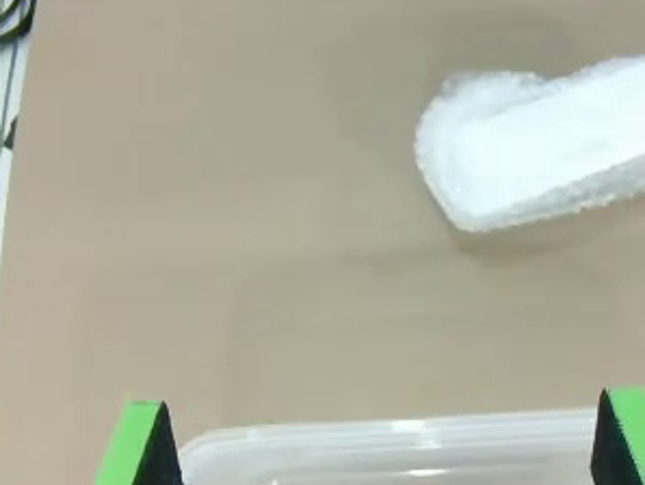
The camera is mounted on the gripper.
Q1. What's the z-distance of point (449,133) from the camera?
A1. 41.3 cm

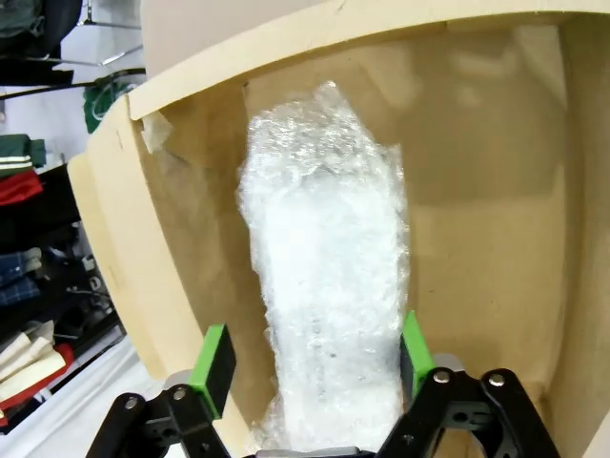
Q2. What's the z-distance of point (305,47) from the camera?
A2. 8.5 cm

